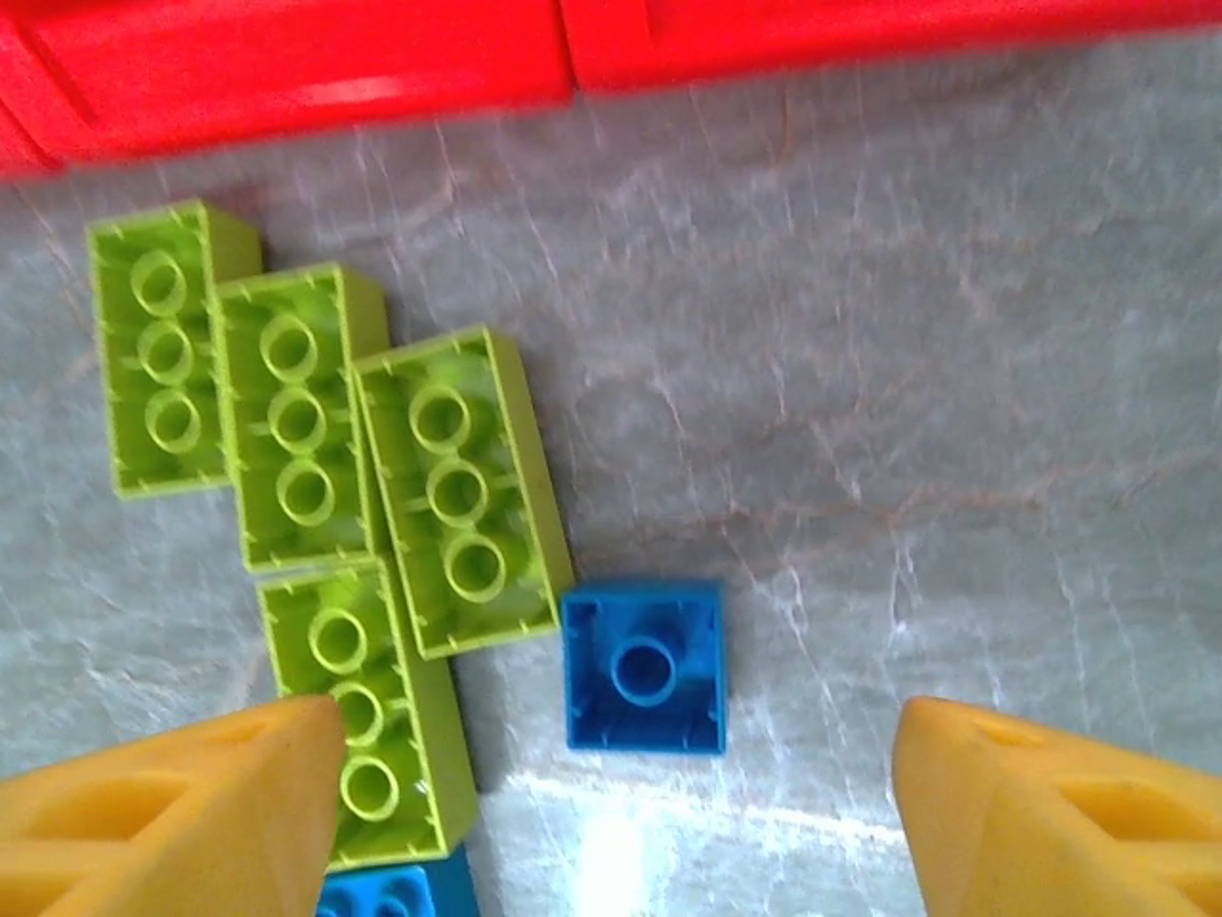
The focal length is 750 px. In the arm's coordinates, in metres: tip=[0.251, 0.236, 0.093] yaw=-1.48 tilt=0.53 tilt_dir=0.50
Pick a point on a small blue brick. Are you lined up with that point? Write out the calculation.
Small blue brick: pixel (644, 669)
Spot straight below the gripper: (689, 632)
Error right in the image ≈ -0.009 m
Error up in the image ≈ -0.008 m
Image right, in the arm's axes = (cos(yaw), sin(yaw)) = (cos(-1.48), sin(-1.48)) = (0.091, -0.996)
Image up, in the arm's axes = (-sin(yaw), cos(yaw)) = (0.996, 0.091)
Move = error right × image right + error up × image up = -0.009 × (0.091, -0.996) + (-0.008) × (0.996, 0.091) = (-0.009, 0.008) m
Goal = tip + move = (0.251, 0.236) + (-0.009, 0.008) = (0.242, 0.244) m
Length of the move = √((-0.009)² + 0.008²) = 0.012 m
Lined up (within 0.02 m)? 0.012 < 0.02, so yes
